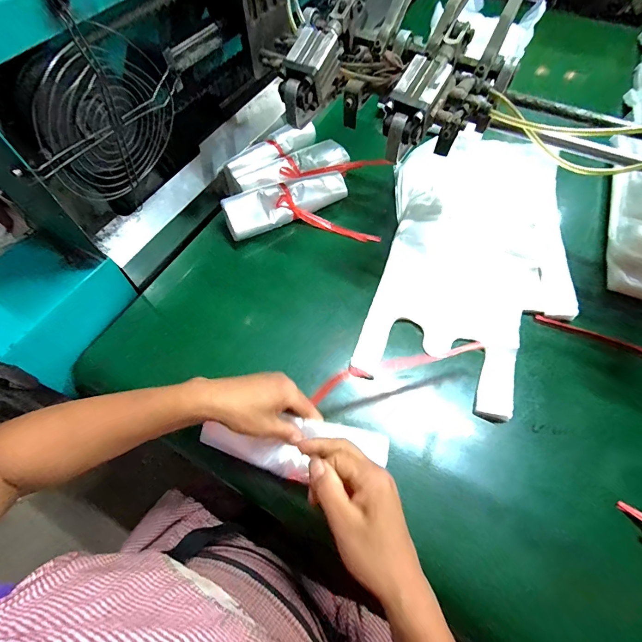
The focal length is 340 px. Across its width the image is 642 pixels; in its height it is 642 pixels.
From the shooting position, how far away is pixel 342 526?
0.829 feet

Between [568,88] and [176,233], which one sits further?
[568,88]

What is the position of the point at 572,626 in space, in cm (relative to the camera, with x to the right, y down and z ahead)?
(23.8, 28.8, 32.4)

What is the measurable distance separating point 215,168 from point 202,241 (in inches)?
4.83

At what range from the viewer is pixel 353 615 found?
42.0 centimetres

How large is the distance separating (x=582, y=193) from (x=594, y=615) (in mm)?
577

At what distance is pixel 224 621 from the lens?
0.805ft

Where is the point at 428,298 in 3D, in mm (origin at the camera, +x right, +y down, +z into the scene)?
(155, -33, 495)

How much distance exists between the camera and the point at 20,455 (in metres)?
0.28

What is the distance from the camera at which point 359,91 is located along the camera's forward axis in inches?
17.41

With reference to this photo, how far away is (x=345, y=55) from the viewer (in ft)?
1.53

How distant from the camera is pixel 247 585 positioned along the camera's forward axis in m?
0.36

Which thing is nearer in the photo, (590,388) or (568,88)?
(590,388)

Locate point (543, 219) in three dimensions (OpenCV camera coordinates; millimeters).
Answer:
(340, -155, 524)

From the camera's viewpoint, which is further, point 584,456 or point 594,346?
point 594,346

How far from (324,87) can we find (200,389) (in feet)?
1.22

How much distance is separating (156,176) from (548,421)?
0.63 metres

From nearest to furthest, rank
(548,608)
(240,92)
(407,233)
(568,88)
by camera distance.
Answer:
(548,608) < (407,233) < (240,92) < (568,88)

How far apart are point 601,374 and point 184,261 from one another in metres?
0.60

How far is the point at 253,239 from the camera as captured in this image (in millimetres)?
563

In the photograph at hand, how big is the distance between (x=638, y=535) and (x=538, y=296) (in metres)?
0.29

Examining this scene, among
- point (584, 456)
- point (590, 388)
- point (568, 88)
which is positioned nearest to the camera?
point (584, 456)

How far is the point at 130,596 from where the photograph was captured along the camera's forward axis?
239mm
